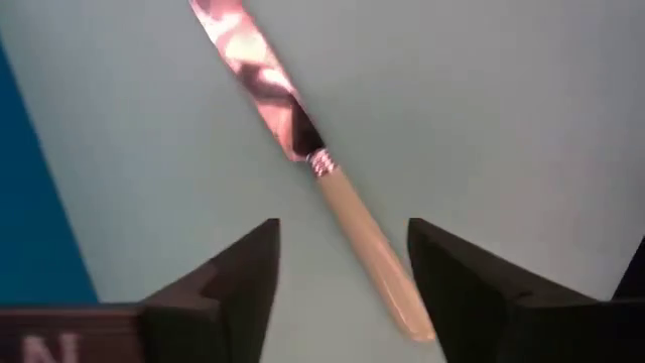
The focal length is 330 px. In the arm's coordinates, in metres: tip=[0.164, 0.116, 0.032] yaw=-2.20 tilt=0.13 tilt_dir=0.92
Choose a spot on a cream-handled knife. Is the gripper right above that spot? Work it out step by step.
Cream-handled knife: pixel (313, 166)
Where the gripper would land: (356, 185)
Gap right in the image ≈ -0.019 m
Gap up in the image ≈ 0.009 m
Image right, in the arm's axes = (cos(yaw), sin(yaw)) = (cos(-2.20), sin(-2.20)) = (-0.589, -0.808)
Image up, in the arm's axes = (-sin(yaw), cos(yaw)) = (0.808, -0.589)
Move = gap right · image right + gap up · image up = -0.019 · (-0.589, -0.808) + 0.009 · (0.808, -0.589) = (0.018, 0.010) m
New position = tip + move = (0.164, 0.116) + (0.018, 0.010) = (0.182, 0.126) m
Distance to move = √(0.018² + 0.010²) = 0.021 m
Lined up (within 0.02 m)? 0.021 ≥ 0.02, so no
